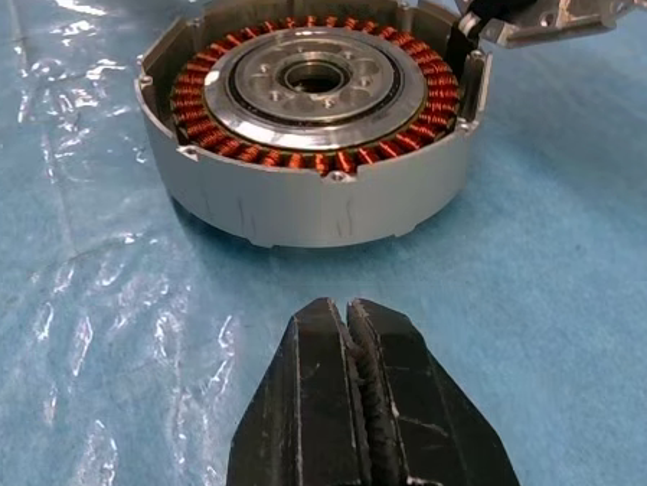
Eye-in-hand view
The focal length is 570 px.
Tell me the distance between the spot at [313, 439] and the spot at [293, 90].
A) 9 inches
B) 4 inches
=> B
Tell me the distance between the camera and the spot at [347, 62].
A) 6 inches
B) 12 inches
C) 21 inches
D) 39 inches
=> A
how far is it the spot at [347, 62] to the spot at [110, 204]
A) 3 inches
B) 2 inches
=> A
